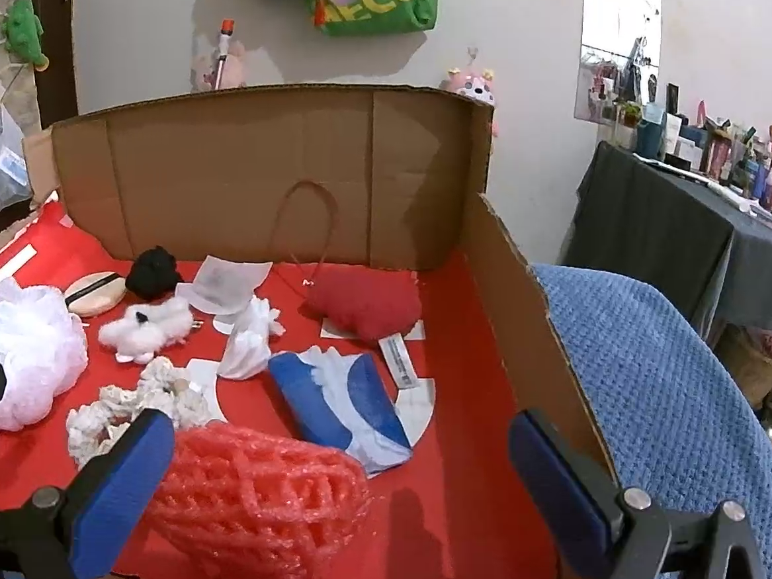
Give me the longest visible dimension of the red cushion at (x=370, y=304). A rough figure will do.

Best guess, 7cm.

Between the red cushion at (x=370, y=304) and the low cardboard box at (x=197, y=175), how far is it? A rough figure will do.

It comes to 16cm.

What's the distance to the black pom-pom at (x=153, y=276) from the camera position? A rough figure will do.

Maybe 26cm.

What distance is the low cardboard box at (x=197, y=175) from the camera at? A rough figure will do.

The camera is 28cm from the low cardboard box at (x=197, y=175).

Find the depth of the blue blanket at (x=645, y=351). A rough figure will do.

It's 22cm away.

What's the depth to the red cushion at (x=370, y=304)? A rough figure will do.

The red cushion at (x=370, y=304) sits about 23cm away.

